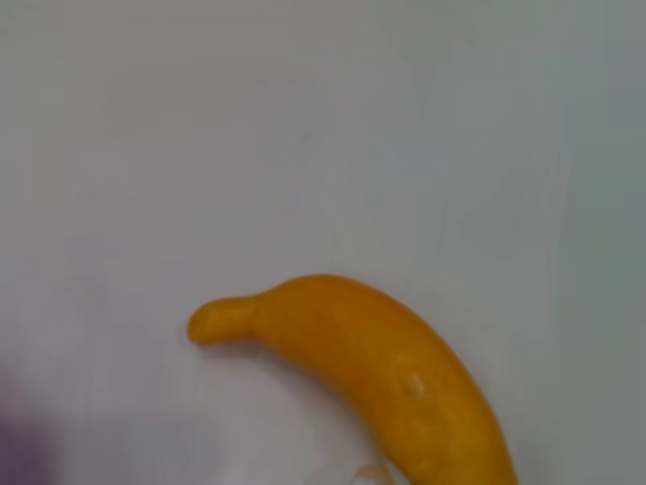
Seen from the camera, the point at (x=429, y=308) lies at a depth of 25.4 centimeters.
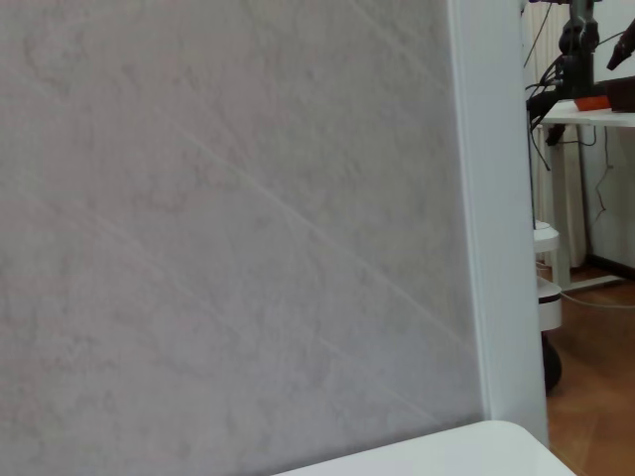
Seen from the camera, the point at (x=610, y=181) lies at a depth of 250.0 centimeters.
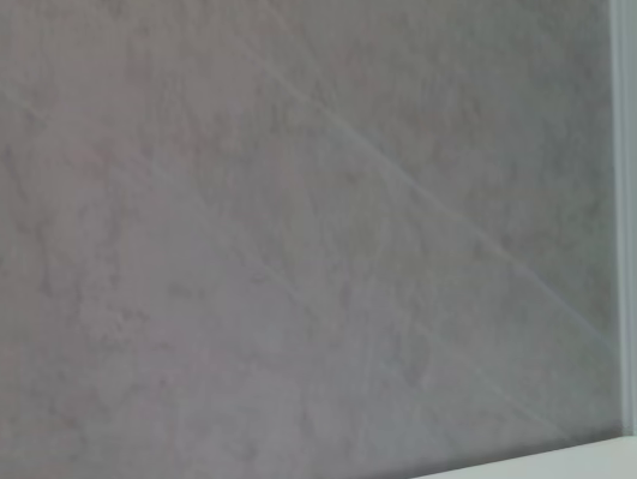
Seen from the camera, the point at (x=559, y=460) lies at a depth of 51.7 centimeters.
